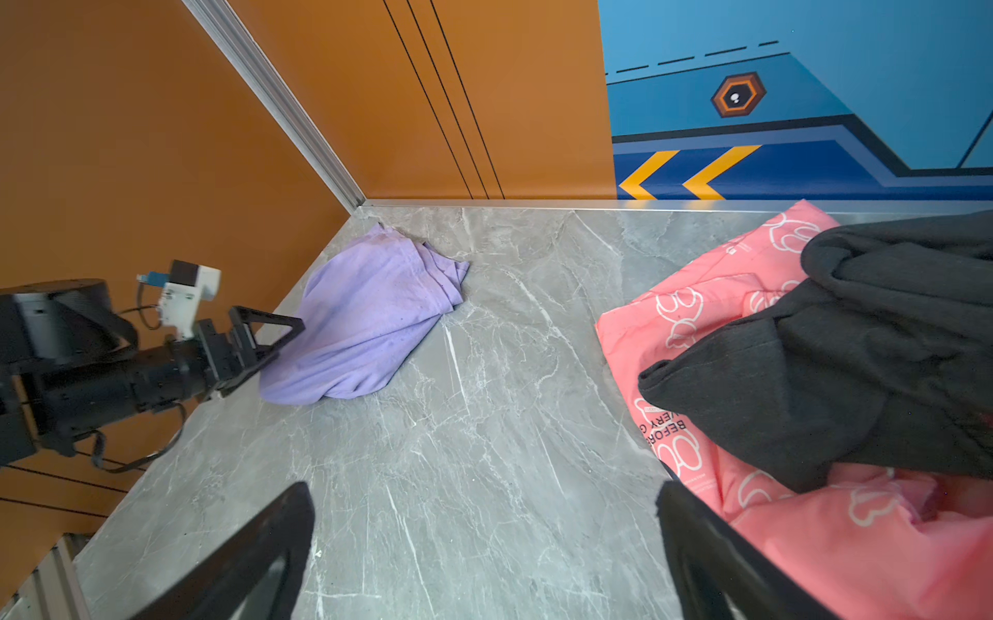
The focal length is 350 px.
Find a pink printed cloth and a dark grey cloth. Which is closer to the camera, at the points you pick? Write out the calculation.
Pink printed cloth: at (881, 541), depth ≈ 14.7 cm
Dark grey cloth: at (853, 375), depth ≈ 22.6 cm
Depths: 14.7 < 22.6
Closer: pink printed cloth
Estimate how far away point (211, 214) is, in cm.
63.3
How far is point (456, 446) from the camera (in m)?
0.378
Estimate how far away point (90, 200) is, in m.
0.512
